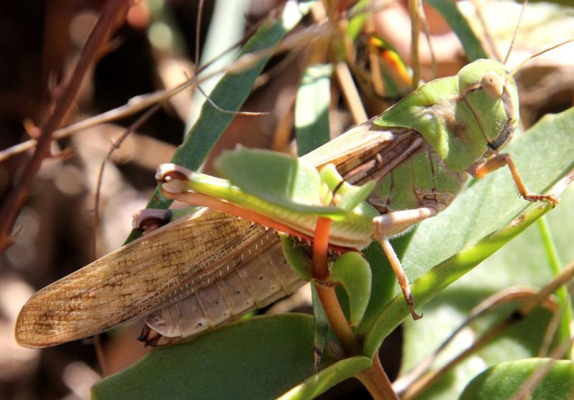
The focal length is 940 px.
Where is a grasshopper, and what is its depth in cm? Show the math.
Position in the image: (248, 253)
Endpoints: (20, 343), (515, 111)
Apparent size = sqrt((515 - 20)^2 + (343 - 111)^2) = 547 px
Real size: about 6.8 cm
Distance from the camera = focal length * real size / apparent size = 940 * 6.8 / 547 = 11.7 cm
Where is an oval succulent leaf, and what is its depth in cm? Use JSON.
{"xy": [354, 282], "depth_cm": 9.7}
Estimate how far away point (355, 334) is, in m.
0.103
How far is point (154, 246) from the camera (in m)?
0.114
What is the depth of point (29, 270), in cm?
16.7
